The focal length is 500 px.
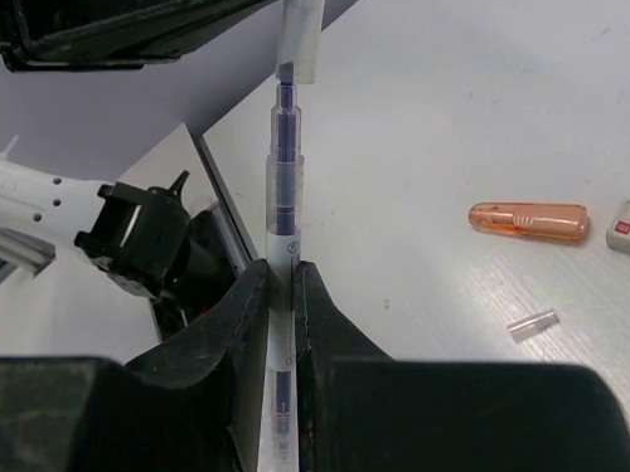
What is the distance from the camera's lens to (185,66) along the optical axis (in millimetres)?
655

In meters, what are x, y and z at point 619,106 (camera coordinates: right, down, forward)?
(0.239, -0.102, 0.386)

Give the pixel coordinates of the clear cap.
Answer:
(303, 25)

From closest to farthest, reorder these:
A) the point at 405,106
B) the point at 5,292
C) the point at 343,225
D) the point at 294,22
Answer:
1. the point at 294,22
2. the point at 343,225
3. the point at 405,106
4. the point at 5,292

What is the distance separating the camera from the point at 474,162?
16.94 inches

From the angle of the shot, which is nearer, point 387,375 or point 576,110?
point 387,375

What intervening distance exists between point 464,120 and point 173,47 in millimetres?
357

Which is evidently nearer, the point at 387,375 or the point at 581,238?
the point at 387,375

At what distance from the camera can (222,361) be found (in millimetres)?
76

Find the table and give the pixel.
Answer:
(493,64)

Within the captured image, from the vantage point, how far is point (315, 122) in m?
0.566

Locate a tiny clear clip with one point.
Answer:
(533, 324)

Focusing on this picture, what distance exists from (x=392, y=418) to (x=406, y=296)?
38.0cm

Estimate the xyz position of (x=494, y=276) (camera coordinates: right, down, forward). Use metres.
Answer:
(0.134, 0.030, 0.374)

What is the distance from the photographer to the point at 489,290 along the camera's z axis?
1.220 ft

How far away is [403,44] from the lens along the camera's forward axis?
1.812 ft

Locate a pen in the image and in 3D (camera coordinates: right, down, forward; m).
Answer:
(285,209), at (-0.008, -0.007, 0.131)

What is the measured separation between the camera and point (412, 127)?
1.598ft

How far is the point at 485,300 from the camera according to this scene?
0.369 m

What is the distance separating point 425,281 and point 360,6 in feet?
1.338

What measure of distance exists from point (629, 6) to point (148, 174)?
1.922 feet
